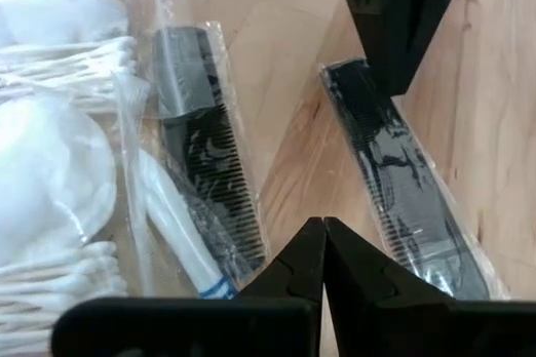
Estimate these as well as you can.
Q: Would you say the thin black comb at (422,235) is left or right of the gripper?
A: right
Q: After going 4 cm forward, am I still short of the thin black comb at (422,235)?
A: nope
